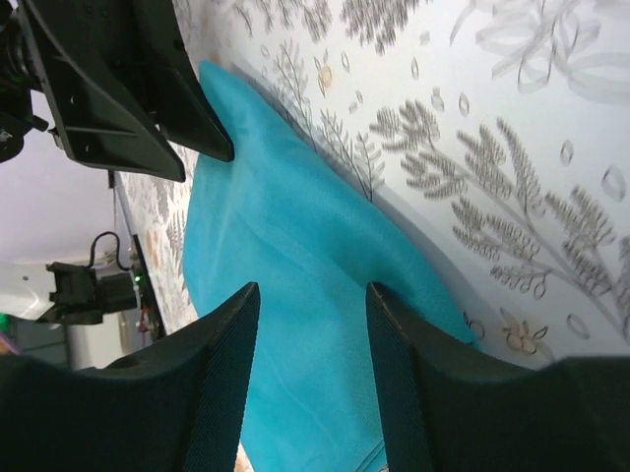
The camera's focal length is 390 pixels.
Who's closer to the camera, the point at x=115, y=30 or the point at x=582, y=301? Answer: The nearer one is the point at x=582, y=301.
Work out how far the point at x=600, y=431 is from the camera's viewpoint. Answer: It's 32 millimeters away.
Pick the farther one: the point at x=285, y=190 or the point at x=0, y=322. Answer: The point at x=0, y=322 is farther.
Answer this for the image: the point at x=483, y=206 closer to the camera than the point at x=300, y=90? Answer: yep
